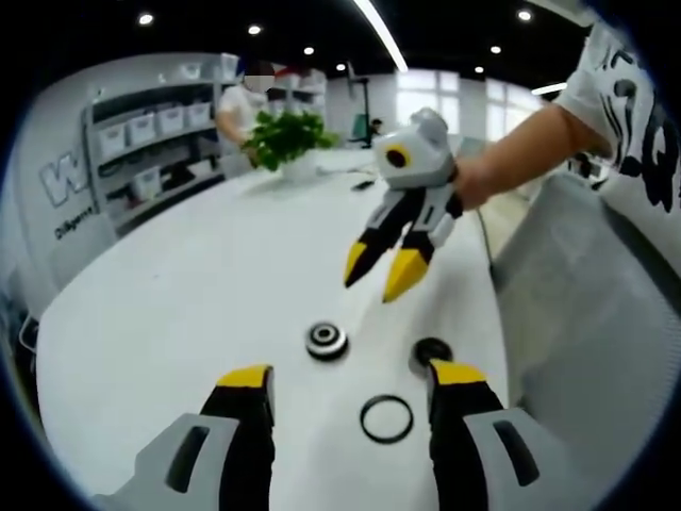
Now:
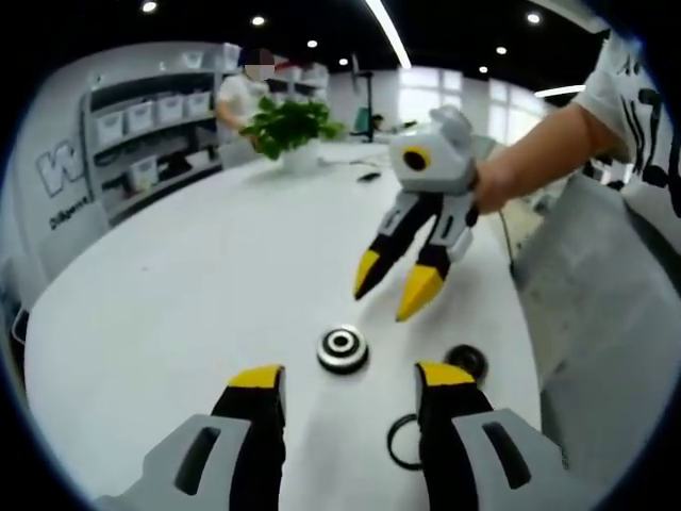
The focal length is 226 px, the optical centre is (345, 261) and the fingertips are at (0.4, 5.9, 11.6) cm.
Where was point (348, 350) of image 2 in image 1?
[331, 340]
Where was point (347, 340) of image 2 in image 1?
[330, 332]
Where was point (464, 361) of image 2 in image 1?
[430, 352]
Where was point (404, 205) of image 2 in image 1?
[391, 202]
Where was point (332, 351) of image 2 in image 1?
[318, 342]
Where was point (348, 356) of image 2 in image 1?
[331, 344]
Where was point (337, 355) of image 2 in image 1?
[322, 344]
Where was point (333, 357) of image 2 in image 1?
[319, 346]
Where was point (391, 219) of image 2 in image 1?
[378, 215]
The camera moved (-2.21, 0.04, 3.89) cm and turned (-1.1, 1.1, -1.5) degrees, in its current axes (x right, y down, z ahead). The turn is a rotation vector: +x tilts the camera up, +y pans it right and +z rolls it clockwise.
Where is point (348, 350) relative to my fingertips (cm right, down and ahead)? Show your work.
Match in image 1: (331, 340)
Lens distortion: too large to triangulate
Depth by eye: about 16.9 cm
Right of the camera: about 0.2 cm
Down from the camera: about 7.1 cm
From the fingertips = (right, down, depth) - fingertips = (0.2, 7.1, 16.9) - (0.4, 5.9, 11.6) = (-0.2, 1.2, 5.3) cm
Between the fingers? no
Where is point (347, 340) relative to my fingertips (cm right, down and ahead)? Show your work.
Match in image 1: (330, 332)
Lens distortion: small
With the camera's turn undone = (330, 332) rotated by (1.1, -1.1, 1.5) degrees = (324, 327)
Shift in x = 324 - 347 = -23 px
Pixels from centre = 324 - 345 = -21 px
Depth = (focal length * move right - pixels from centre * move ahead) / shift = (226 * (-2.21) - (-21) * 3.89) / (-23) = (-499.46 - (-81.69)) / (-23) = -417.77 / (-23) = 18.2 cm
Right of the camera: about 0.2 cm
Down from the camera: about 6.6 cm
From the fingertips = (right, down, depth) - fingertips = (0.2, 6.6, 18.2) - (0.4, 5.9, 11.6) = (-0.2, 0.7, 6.6) cm
Between the fingers? no
